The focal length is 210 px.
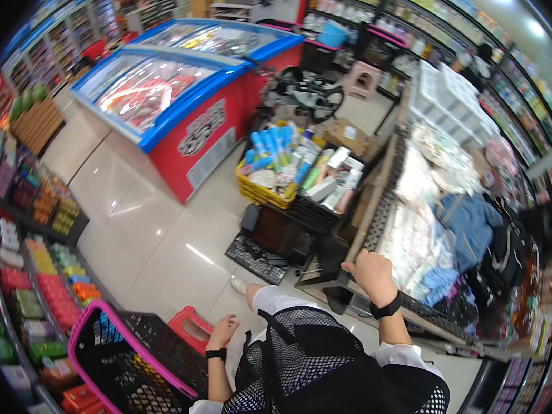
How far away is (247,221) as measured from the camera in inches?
49.17

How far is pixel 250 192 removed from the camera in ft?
4.734

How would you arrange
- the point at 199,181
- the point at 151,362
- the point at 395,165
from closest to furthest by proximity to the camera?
the point at 151,362, the point at 395,165, the point at 199,181

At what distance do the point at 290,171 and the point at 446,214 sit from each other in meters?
0.966

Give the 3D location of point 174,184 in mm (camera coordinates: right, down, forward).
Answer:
(-628, -142, 1196)

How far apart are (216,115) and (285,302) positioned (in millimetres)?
1116

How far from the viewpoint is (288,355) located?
307mm

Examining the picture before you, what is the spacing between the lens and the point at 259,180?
51.86 inches

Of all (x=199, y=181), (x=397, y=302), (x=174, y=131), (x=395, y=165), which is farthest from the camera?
(x=199, y=181)

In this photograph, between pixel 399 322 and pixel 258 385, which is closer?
pixel 258 385

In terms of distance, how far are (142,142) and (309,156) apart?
1009 mm

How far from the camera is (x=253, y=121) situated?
1.397m

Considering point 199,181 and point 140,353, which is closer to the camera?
point 140,353

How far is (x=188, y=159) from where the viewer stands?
1.198 meters

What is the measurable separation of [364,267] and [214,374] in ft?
1.449

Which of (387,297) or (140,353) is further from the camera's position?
(140,353)

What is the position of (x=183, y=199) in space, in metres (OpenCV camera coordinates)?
(-0.645, -0.057, 1.381)

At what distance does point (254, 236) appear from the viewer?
1.251 m

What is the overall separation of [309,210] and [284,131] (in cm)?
52.5

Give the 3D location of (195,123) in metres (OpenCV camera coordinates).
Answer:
(-0.457, -0.474, 1.073)

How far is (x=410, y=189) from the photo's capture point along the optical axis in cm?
57.0

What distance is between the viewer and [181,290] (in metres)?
1.535

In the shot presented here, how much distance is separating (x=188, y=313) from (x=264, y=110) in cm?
142.9
